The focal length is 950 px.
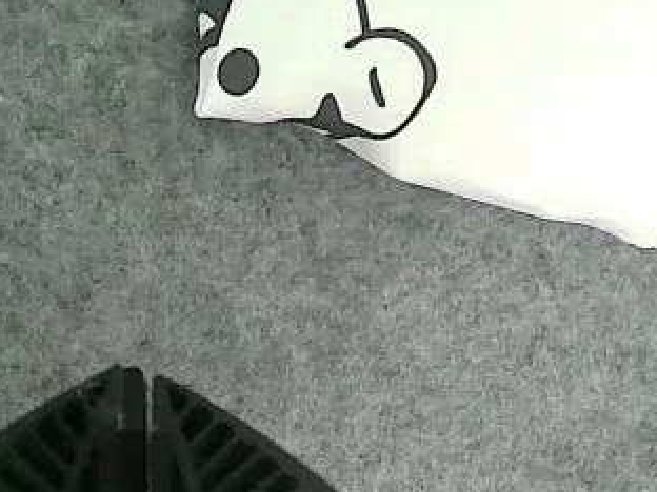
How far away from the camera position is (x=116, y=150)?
24.4cm

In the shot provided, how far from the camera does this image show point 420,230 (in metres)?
0.28

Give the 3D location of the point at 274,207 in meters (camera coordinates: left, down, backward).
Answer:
(0.015, -0.011, -0.260)

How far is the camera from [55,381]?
250 mm

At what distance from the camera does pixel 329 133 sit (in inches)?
9.40

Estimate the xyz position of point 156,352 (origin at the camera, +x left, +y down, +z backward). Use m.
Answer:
(0.047, 0.029, -0.257)

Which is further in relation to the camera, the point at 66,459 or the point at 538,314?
the point at 538,314

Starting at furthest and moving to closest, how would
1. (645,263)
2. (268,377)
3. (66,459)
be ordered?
(645,263), (268,377), (66,459)

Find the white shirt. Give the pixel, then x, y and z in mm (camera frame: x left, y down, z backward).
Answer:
(529, 13), at (-49, -57, -240)

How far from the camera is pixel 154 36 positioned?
0.792 feet

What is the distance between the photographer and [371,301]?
10.79 inches

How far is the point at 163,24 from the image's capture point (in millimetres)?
241

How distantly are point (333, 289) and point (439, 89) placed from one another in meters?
0.07

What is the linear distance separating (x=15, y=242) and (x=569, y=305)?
163mm

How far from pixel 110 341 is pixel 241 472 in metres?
0.15

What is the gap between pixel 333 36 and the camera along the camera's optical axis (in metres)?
0.23

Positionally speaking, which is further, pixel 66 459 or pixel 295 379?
pixel 295 379
